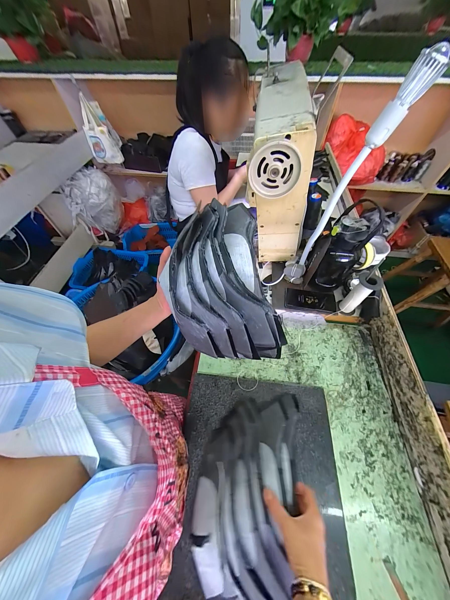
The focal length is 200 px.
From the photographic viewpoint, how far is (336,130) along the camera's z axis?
1268mm

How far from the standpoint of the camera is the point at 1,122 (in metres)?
1.675

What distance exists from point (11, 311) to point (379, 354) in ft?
2.599

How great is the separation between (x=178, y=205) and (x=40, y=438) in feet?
3.261

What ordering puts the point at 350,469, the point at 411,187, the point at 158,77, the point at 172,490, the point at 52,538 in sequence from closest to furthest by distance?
the point at 52,538 < the point at 172,490 < the point at 350,469 < the point at 158,77 < the point at 411,187

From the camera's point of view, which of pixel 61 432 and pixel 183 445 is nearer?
pixel 61 432

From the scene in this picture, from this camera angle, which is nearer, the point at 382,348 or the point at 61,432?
the point at 61,432

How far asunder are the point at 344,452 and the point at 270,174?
0.658 m

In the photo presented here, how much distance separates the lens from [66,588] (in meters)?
0.127

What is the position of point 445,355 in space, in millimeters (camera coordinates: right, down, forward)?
(1607, 401, 1441)

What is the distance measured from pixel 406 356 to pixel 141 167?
201.4 centimetres

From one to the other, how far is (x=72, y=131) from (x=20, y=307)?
2.173 metres

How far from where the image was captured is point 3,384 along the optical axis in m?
0.128

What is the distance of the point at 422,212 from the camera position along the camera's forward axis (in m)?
1.767

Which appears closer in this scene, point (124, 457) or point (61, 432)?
point (61, 432)

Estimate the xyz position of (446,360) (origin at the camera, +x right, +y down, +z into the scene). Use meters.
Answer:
(1.597, 0.435, 1.427)

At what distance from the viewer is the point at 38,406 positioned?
0.466 ft

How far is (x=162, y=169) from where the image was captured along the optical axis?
5.121 ft

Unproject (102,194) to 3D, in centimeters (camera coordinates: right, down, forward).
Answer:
(-96.1, -82.9, 155.7)

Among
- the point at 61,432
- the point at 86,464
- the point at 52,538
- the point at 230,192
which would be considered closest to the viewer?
the point at 52,538

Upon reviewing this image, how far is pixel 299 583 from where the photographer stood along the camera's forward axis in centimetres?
25.7

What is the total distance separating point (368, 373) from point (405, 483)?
0.757ft

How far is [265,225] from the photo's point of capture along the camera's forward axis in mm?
613
